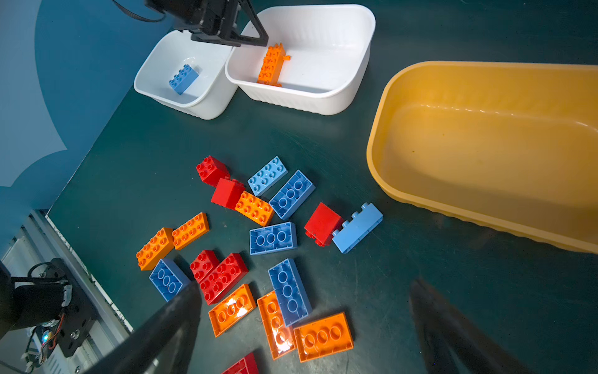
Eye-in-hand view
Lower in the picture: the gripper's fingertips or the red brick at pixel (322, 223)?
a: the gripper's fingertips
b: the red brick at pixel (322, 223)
a
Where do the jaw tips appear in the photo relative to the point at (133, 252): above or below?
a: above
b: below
b
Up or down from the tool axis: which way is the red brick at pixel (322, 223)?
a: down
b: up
a
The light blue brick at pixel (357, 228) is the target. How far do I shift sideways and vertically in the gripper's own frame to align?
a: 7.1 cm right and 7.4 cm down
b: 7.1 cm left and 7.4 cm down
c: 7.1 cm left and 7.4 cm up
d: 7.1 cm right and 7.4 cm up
a
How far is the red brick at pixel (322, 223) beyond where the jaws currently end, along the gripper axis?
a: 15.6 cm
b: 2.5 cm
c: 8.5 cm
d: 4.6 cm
a
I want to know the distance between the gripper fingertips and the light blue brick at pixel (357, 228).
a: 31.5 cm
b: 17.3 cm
b
